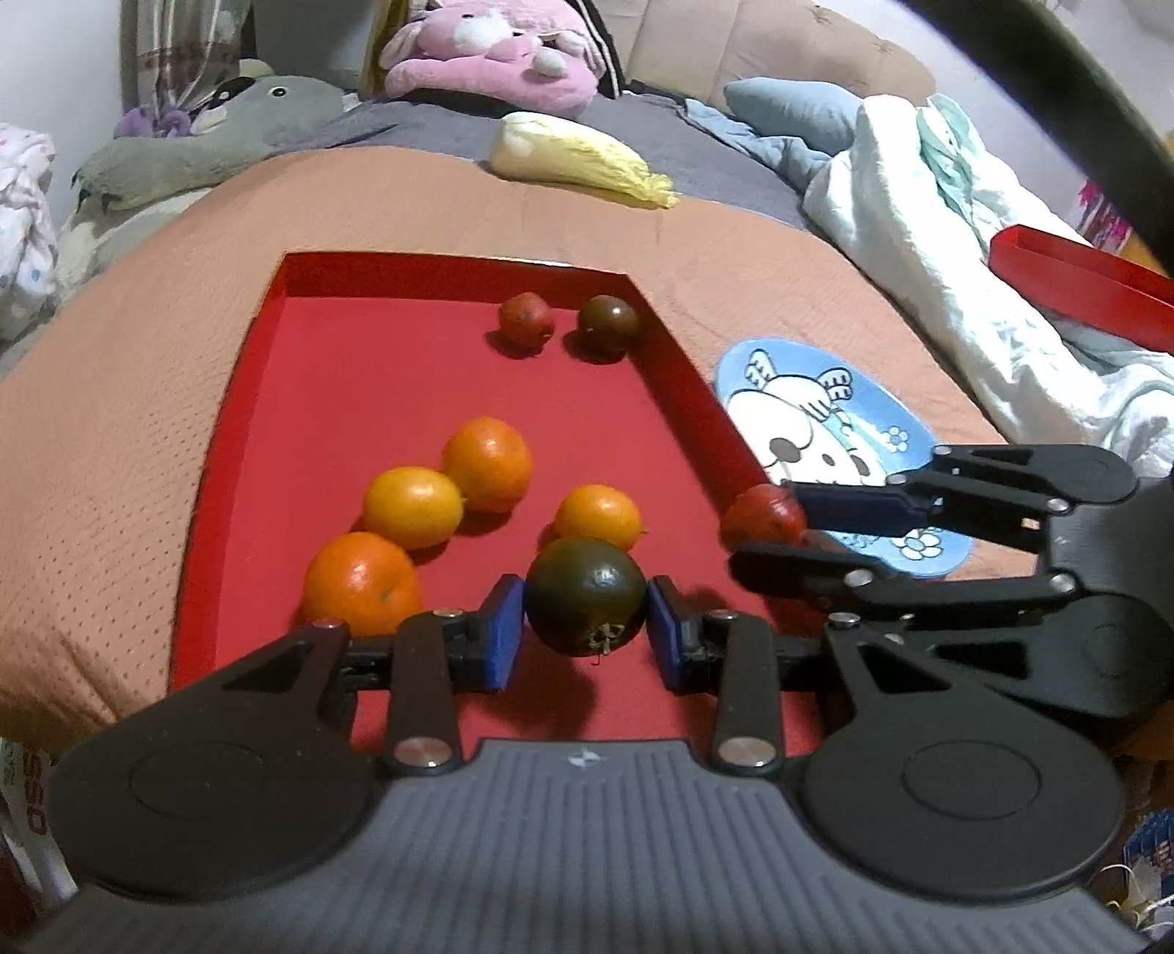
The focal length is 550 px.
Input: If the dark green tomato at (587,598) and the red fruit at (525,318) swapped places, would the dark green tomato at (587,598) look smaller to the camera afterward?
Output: yes
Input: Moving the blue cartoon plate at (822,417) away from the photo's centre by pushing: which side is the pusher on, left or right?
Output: left
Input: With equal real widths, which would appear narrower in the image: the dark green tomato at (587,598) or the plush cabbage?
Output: the plush cabbage
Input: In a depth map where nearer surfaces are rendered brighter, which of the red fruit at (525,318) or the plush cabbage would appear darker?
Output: the plush cabbage
